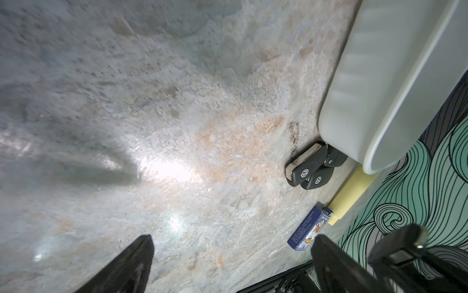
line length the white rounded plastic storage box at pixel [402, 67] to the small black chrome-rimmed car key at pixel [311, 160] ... 0.108 meters.
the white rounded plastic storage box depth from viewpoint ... 0.116 meters.
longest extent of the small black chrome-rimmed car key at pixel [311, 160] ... 0.064 meters.
